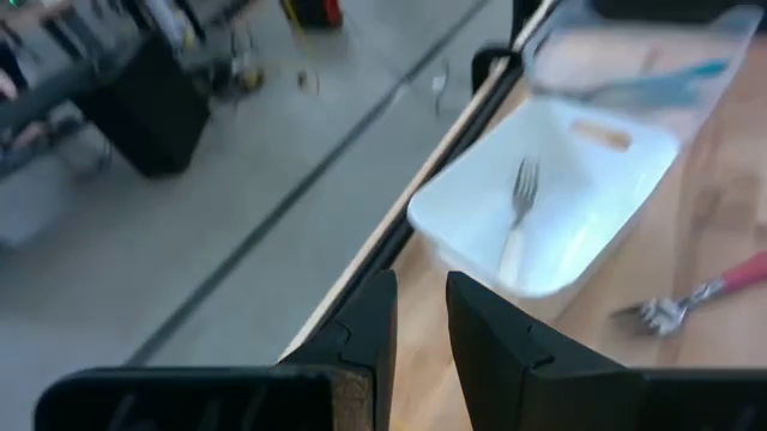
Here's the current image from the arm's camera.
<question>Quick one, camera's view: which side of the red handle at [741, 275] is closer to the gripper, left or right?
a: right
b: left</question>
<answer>b</answer>
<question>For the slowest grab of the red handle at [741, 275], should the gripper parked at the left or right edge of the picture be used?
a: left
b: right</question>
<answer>a</answer>
